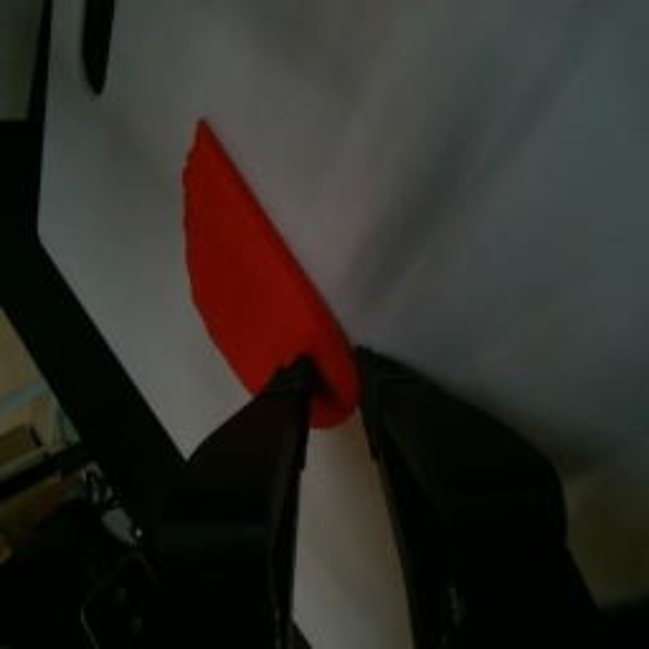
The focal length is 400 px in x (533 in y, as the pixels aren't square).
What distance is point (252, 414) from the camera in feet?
0.326

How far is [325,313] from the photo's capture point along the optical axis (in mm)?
136

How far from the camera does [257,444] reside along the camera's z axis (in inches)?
3.39

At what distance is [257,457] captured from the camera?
0.082m

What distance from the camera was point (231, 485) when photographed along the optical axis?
0.074m

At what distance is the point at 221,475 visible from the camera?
0.252ft

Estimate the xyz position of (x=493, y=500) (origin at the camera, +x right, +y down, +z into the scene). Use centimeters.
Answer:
(3.0, 2.4, 7.1)

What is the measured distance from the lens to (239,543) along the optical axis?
70 mm

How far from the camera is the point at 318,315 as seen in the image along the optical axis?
0.136 meters

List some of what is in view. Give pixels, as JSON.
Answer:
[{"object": "white board", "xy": [470, 178]}]
